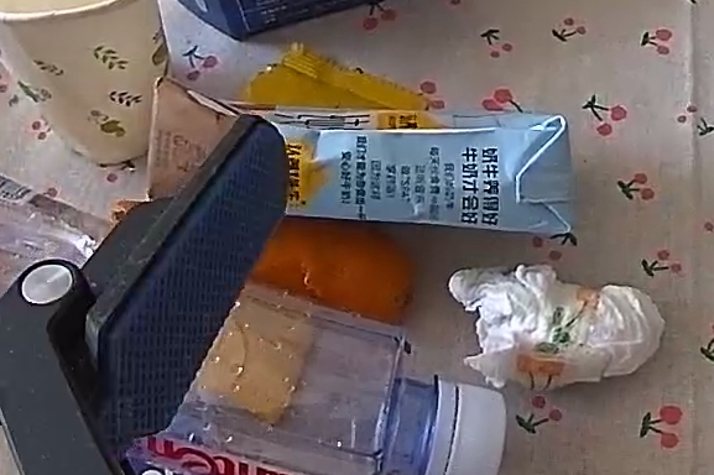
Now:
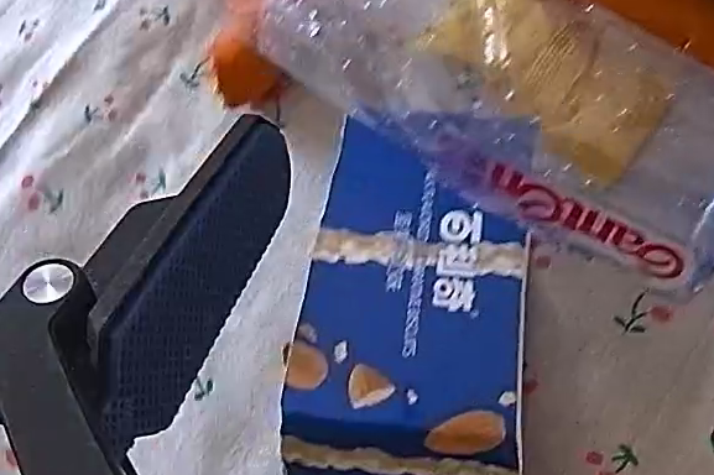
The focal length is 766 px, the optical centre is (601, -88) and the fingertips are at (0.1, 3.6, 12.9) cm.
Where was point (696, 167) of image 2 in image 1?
[328, 404]
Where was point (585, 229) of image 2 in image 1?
out of view
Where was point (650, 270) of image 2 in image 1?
out of view
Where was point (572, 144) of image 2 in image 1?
[204, 407]
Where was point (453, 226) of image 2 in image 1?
out of view
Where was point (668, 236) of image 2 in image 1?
[316, 474]
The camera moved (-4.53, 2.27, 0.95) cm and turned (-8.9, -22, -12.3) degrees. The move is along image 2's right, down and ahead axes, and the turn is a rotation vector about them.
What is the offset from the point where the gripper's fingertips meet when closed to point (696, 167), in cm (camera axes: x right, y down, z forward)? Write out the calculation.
Same point in image 1: (328, 404)
Lens distortion: too large to triangulate
Depth by eye ≈ 16.2 cm
Right of the camera ≈ 2.1 cm
Down from the camera ≈ 5.6 cm
From the fingertips = (right, down, depth) - fingertips = (2.1, 5.6, 16.2) - (0.1, 3.6, 12.9) = (2.0, 2.0, 3.3) cm
Is that point where the fingertips would close? no
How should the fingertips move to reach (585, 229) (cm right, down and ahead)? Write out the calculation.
Same point in image 1: out of view, so can't triangulate
Depth by eye ≈ 15.9 cm
Right of the camera ≈ -0.4 cm
Down from the camera ≈ 7.0 cm
From the fingertips = (right, down, depth) - fingertips = (-0.4, 7.0, 15.9) - (0.1, 3.6, 12.9) = (-0.5, 3.4, 3.0) cm
Is that point where the fingertips would close? no
